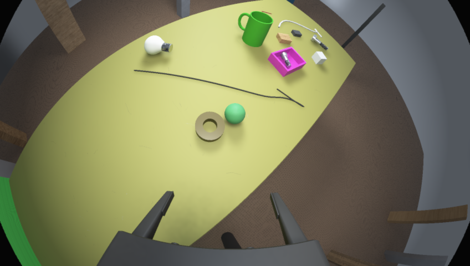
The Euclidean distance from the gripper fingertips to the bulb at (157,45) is 16 inches.
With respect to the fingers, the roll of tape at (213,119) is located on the left.
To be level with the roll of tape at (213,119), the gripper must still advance 10 inches.
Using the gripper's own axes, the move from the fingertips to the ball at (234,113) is 0 inches right, 1 inch up and 9 inches forward.
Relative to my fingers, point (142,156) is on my left.
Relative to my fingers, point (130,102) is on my left.
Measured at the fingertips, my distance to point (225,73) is 14 inches.
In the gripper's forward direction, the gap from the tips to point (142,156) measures 7 inches.
